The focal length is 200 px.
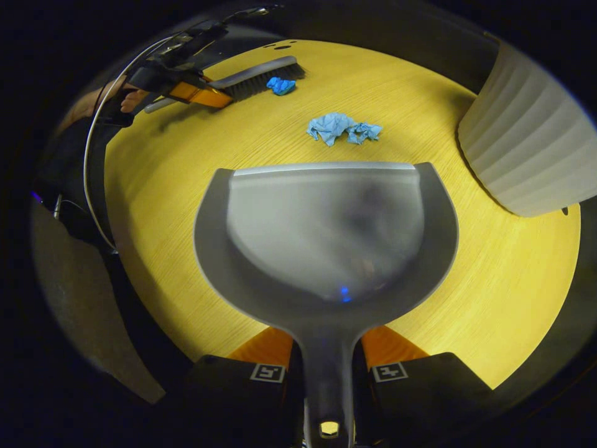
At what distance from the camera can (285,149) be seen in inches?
8.44

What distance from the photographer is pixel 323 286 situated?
0.144 metres

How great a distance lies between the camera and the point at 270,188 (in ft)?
0.590

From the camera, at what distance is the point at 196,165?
0.767 feet

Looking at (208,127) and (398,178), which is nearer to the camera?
(398,178)

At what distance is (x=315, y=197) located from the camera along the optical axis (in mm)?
170

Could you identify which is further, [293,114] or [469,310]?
[293,114]

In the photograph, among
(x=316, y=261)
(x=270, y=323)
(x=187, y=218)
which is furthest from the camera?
(x=187, y=218)

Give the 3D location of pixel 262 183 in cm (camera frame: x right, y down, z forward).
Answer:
(-3.5, -4.3, 18.3)

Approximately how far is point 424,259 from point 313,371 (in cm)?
11.5

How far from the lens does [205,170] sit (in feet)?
0.744

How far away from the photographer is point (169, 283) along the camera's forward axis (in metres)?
0.189

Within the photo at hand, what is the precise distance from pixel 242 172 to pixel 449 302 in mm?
247

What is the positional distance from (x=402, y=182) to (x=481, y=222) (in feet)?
0.356

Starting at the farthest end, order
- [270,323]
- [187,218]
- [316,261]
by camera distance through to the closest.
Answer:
[187,218]
[316,261]
[270,323]

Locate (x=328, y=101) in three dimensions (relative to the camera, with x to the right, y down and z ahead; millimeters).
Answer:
(36, -200, 233)

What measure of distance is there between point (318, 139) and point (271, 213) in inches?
4.65

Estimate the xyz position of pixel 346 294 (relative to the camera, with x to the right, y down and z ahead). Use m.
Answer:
(0.035, 0.061, 0.138)

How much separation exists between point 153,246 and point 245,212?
154 mm

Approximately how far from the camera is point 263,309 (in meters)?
0.122

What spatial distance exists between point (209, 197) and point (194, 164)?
120 millimetres

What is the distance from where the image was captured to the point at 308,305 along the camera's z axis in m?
0.137
